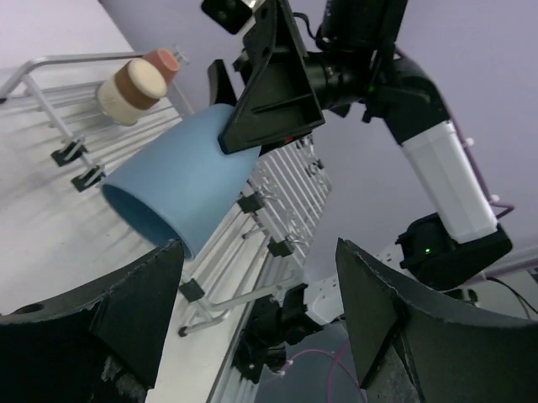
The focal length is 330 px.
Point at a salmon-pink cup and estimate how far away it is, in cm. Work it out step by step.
Position in the image: (165, 60)
Edge pixels: (153, 51), (174, 74)
Size in pixels = √((174 - 153)² + (74 - 51)²) = 31 px
Actual size ≈ 4.8 cm
Distance = focal length · actual size / size in pixels = 330 · 4.8 / 31 = 51.1 cm
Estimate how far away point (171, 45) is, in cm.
72.5
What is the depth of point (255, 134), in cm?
23.0
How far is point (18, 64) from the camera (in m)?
0.46
